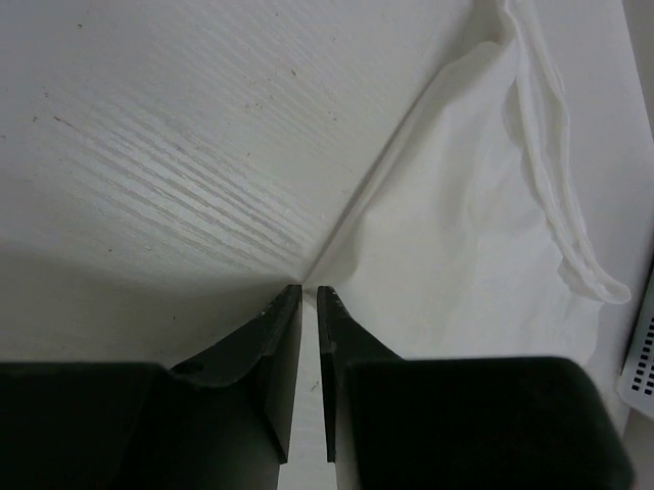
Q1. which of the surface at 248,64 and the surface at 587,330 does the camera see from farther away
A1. The surface at 587,330 is the farther one.

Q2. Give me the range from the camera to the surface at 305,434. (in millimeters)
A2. Close to 169 millimetres.

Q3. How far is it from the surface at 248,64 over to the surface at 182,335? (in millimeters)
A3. Somewhere around 89 millimetres.

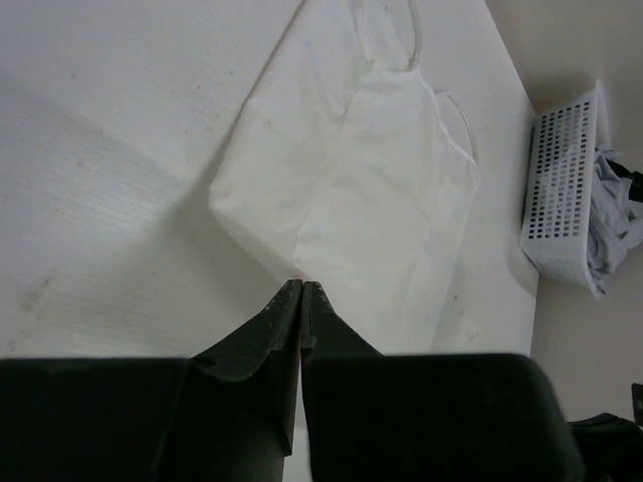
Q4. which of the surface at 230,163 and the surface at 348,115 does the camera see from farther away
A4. The surface at 348,115 is the farther one.

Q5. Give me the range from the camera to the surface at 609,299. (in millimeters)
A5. Close to 748 millimetres.

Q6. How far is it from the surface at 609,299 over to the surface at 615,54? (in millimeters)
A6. Somewhere around 438 millimetres.

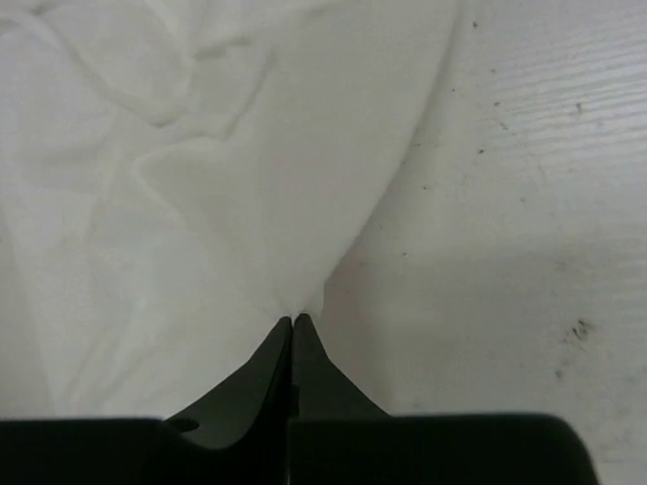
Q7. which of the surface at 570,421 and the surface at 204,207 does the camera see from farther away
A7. The surface at 204,207 is the farther one.

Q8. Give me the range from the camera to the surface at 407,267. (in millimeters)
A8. Close to 207 millimetres.

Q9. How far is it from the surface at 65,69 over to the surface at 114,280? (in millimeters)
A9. Somewhere around 119 millimetres.

